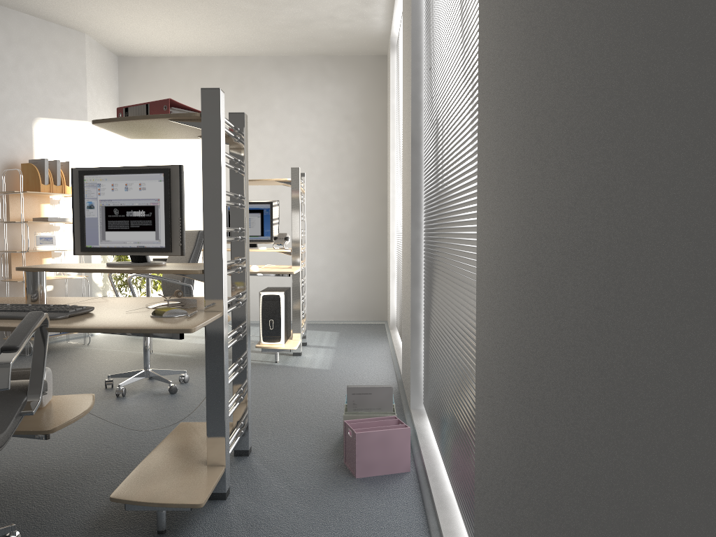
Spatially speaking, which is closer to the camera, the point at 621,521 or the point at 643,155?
the point at 643,155

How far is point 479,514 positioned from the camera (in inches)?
53.6

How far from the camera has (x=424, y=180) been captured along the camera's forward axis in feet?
11.0

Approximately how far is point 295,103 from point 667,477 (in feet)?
22.2

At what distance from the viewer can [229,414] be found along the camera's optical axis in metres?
2.58

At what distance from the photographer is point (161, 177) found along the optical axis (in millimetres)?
2556

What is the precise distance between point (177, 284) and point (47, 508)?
194cm

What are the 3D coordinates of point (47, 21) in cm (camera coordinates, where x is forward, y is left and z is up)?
(574, 287, 229)

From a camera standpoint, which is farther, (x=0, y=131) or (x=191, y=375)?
(x=0, y=131)

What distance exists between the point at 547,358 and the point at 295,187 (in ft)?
14.4

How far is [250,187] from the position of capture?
6966 mm

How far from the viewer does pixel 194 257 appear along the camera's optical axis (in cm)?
403

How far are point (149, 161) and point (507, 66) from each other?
648cm

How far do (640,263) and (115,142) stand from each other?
7049 millimetres

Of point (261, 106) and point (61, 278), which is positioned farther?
point (261, 106)

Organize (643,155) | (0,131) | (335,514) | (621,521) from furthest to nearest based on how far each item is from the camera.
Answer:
(0,131), (335,514), (621,521), (643,155)

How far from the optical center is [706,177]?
45 cm

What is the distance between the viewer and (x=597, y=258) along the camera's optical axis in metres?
0.67

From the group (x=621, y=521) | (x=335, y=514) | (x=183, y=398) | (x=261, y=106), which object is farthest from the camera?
(x=261, y=106)

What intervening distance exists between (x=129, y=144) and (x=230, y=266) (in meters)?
4.81

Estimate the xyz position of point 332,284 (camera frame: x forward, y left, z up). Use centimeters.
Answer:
(702, 29, -19)

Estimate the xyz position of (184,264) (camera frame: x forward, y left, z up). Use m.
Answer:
(2.71, 0.76, 0.02)

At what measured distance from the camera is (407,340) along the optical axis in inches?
143
